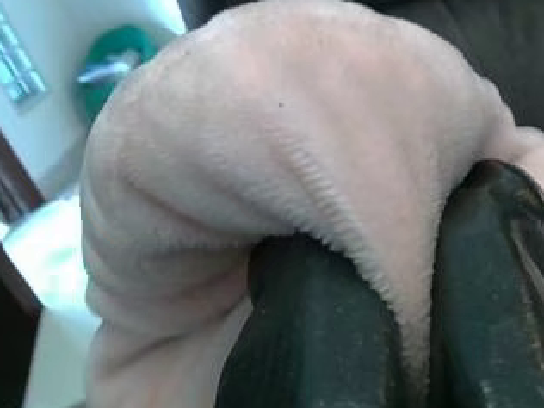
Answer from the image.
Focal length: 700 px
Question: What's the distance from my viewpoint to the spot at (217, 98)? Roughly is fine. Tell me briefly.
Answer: It's about 73 millimetres away.

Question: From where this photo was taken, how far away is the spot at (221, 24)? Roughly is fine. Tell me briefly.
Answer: Roughly 79 millimetres.

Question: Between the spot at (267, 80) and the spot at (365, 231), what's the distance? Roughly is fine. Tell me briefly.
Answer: It comes to 19 millimetres.

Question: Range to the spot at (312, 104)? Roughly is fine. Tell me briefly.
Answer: Estimated at 71 millimetres.

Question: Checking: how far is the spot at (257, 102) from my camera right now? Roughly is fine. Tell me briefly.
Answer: Depth: 71 millimetres.

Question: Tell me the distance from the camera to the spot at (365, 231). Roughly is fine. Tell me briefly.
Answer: Close to 66 millimetres.

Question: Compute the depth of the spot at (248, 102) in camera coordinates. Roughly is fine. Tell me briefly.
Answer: Depth: 72 millimetres.

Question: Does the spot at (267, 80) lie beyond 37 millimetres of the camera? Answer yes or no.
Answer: Yes

